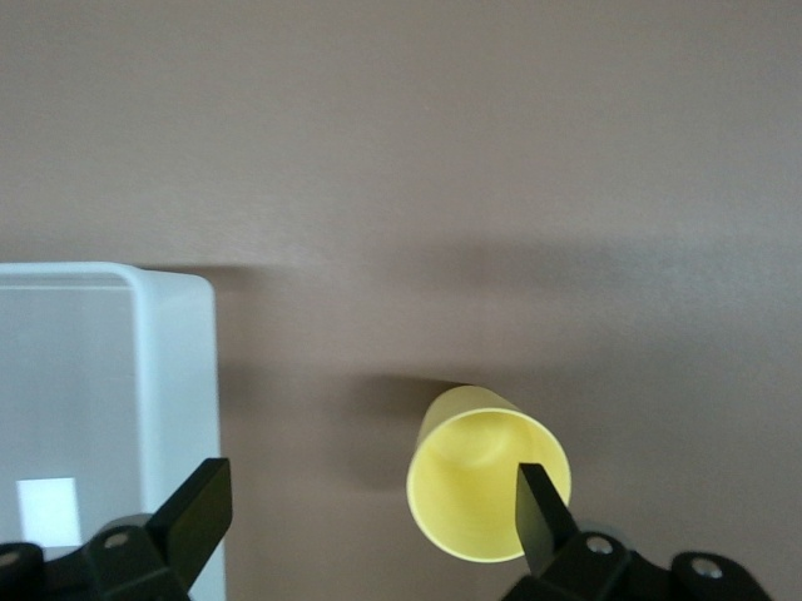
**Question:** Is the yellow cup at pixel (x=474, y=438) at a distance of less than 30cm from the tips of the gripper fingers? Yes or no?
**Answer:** yes

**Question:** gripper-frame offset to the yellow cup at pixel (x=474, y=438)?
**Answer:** right by 5.4cm, down by 3.4cm, forward by 14.0cm

